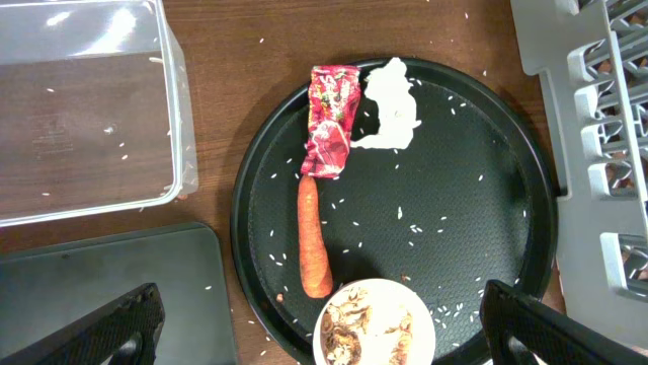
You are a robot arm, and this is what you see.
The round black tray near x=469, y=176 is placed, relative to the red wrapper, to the right in this shot.
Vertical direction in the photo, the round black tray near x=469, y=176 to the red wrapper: up.
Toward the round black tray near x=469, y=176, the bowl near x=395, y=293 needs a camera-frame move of 0.094 meters to the right, 0.124 meters up and 0.037 meters forward.
